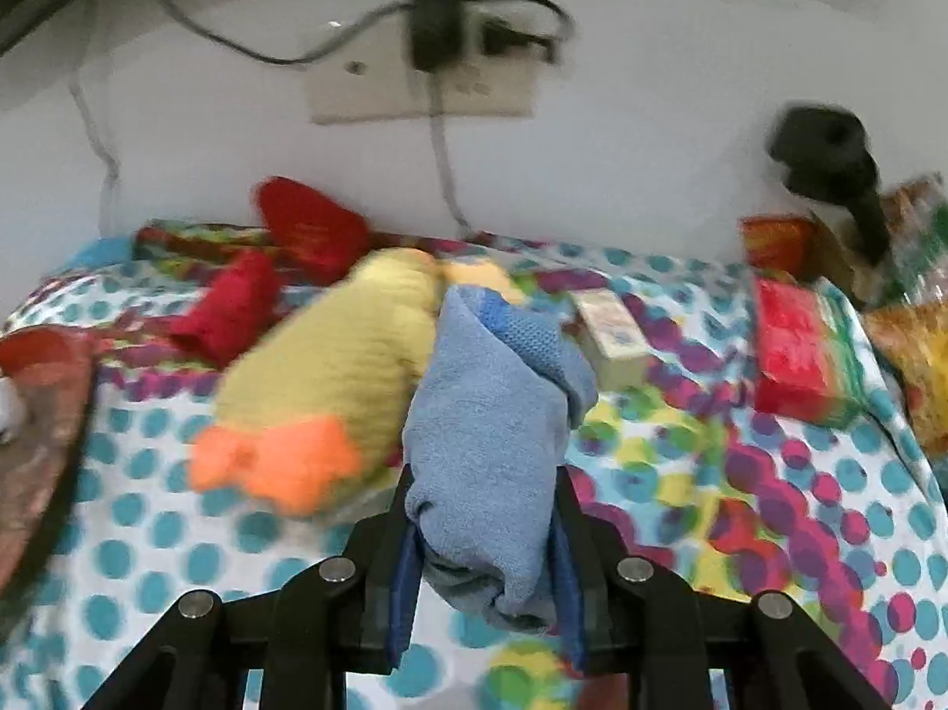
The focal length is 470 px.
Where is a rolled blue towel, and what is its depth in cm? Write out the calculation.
Position in the image: (493, 422)
Endpoints: (402, 442), (558, 469)
Size in the image = √((558 - 402)² + (469 - 442)²) = 158 px
True size ≈ 3.5 cm
Depth = focal length × true size / size in the image = 470 × 3.5 / 158 = 10.4 cm
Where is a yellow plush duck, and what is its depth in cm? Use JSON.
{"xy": [339, 376], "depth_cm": 19.4}
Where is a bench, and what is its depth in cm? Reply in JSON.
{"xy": [755, 476], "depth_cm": 22.3}
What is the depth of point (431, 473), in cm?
9.6
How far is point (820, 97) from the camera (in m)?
0.27
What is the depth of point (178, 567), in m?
0.19
